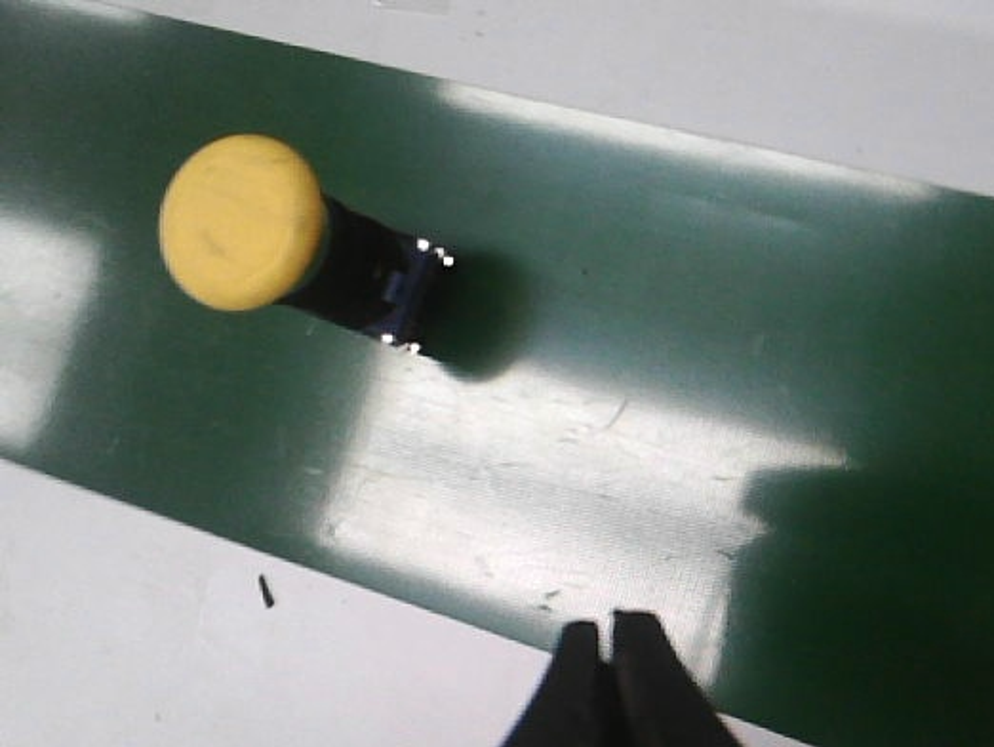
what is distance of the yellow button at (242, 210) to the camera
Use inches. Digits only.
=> 7.9
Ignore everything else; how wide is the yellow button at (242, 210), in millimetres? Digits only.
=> 36
